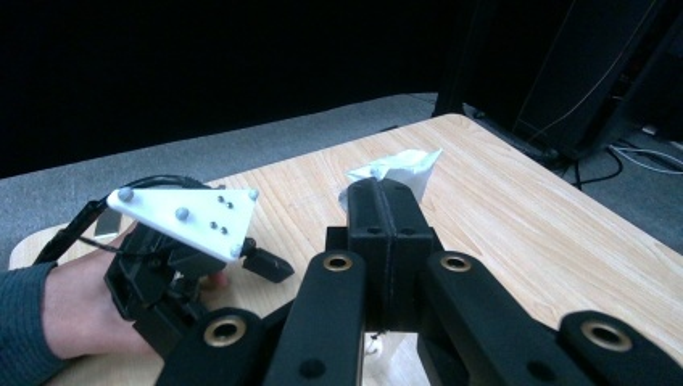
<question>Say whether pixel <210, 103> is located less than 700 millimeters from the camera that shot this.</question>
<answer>No.</answer>
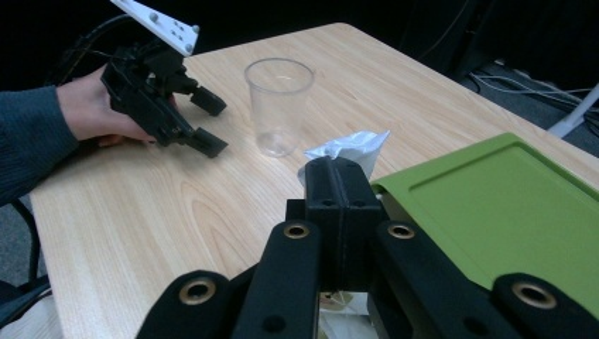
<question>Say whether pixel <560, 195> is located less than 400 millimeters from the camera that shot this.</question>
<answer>Yes.</answer>
